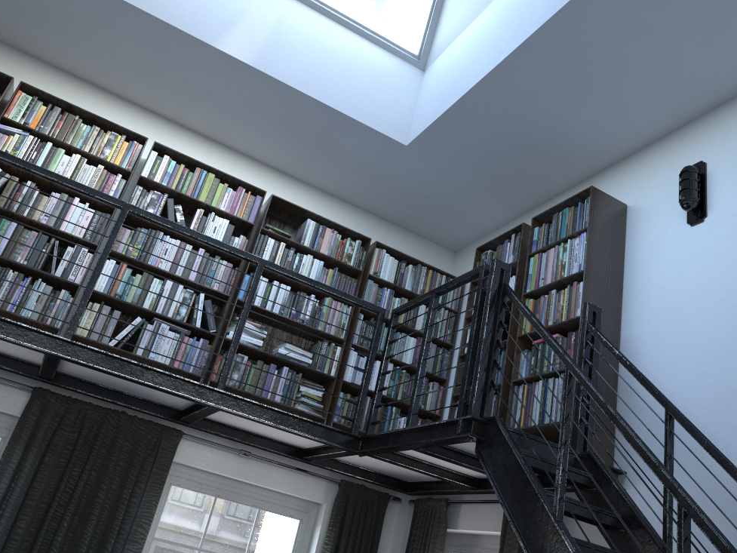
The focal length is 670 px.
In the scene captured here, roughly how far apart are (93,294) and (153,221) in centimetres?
79

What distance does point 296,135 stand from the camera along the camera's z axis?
4.87 meters

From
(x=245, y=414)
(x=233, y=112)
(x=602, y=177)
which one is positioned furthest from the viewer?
(x=233, y=112)

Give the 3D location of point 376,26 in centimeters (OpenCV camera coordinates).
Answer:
(5, -182, 479)

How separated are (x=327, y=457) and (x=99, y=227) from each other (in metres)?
2.11

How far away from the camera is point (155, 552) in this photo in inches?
171

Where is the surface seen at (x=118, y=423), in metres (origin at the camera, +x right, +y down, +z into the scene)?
(-1.55, 0.91, 4.22)

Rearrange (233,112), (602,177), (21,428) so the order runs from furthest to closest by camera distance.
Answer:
1. (233,112)
2. (602,177)
3. (21,428)

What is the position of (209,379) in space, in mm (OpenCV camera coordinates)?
(-1029, 662, 4363)

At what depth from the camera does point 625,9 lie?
327 cm

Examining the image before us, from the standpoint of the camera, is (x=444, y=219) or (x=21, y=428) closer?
(x=21, y=428)

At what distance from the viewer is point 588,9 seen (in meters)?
3.32

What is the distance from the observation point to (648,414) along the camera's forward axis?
3.37 m

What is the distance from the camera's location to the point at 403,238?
5.74m

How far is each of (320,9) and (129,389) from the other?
9.40 feet

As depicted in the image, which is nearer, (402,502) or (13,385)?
(13,385)

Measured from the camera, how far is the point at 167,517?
442cm

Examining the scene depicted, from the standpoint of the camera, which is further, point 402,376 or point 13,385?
point 402,376

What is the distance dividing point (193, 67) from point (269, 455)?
2.69 meters

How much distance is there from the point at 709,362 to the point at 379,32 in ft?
10.3

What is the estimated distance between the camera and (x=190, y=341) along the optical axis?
440 cm

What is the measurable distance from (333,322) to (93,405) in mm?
1677

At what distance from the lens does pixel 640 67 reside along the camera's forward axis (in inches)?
141
